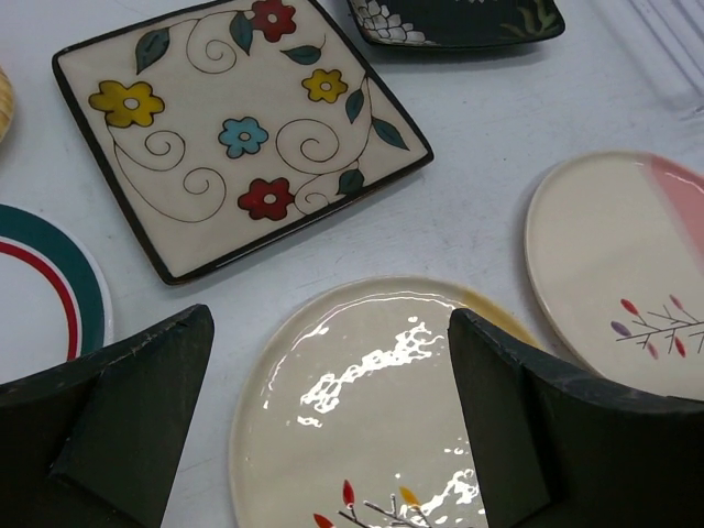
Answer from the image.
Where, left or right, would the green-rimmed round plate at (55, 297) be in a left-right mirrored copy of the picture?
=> right
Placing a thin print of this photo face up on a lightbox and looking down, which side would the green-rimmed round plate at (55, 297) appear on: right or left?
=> left
